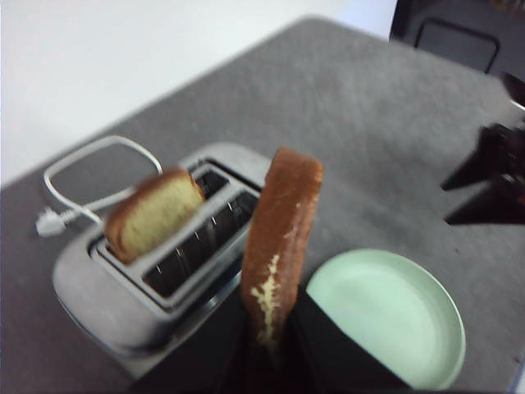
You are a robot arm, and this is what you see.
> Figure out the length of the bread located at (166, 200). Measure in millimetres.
98 mm
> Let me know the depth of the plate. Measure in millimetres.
518 mm
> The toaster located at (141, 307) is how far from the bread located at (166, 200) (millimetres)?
102 mm
